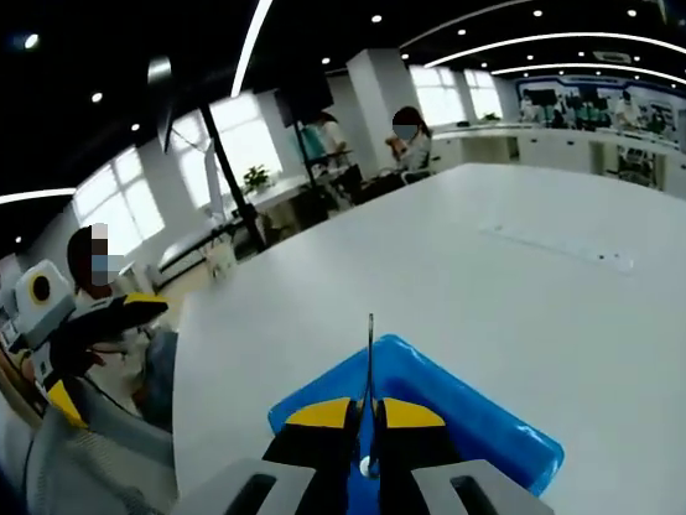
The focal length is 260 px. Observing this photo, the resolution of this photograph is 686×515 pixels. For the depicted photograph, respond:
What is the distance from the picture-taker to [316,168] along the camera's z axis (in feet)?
7.43

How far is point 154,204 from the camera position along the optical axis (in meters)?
3.25

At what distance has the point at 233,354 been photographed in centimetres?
33.3

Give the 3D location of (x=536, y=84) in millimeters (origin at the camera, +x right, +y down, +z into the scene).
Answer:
(4553, -4369, 3964)

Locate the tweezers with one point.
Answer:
(370,359)

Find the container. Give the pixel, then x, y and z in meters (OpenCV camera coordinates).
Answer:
(492, 432), at (0.092, 0.110, 0.116)

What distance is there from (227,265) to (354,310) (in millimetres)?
388

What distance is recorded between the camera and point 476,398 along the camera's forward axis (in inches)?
5.03

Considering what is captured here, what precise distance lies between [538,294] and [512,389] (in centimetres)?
13.9

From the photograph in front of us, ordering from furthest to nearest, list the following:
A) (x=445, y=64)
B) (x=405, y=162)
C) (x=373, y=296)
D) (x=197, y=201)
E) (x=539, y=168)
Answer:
(x=445, y=64) > (x=197, y=201) > (x=405, y=162) > (x=539, y=168) > (x=373, y=296)

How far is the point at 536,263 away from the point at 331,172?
6.460 feet

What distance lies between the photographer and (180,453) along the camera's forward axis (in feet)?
0.62

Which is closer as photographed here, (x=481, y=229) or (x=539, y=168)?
(x=481, y=229)

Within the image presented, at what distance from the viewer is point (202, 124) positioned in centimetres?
330.6

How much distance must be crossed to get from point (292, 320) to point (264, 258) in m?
0.34

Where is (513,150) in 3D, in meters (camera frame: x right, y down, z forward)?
(2.515, -1.674, 3.085)

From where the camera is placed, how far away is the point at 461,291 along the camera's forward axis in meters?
0.30

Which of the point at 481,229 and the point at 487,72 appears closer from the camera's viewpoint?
the point at 481,229

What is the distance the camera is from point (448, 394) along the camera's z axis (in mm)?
150
